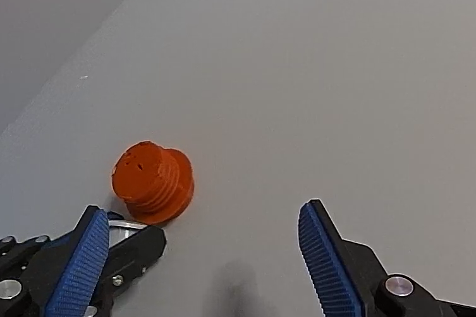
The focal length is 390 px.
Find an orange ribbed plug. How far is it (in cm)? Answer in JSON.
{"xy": [154, 180], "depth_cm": 19.4}
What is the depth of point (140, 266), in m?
0.19
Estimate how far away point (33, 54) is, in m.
0.38
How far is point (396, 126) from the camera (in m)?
0.17
